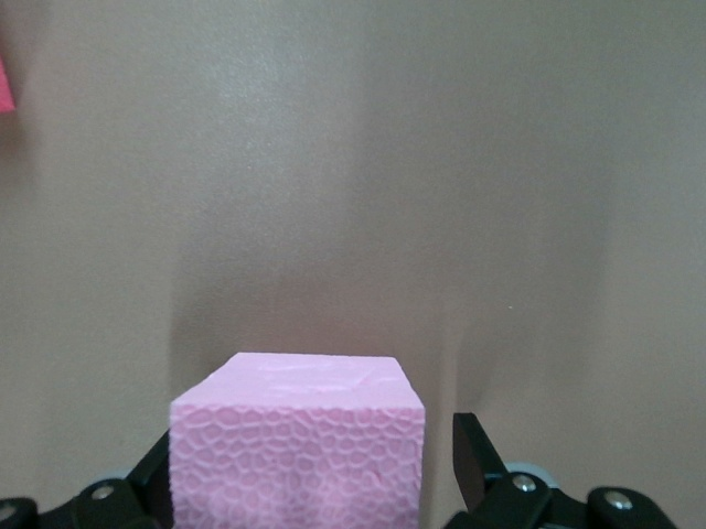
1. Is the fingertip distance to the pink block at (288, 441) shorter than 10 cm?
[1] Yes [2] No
[1] Yes
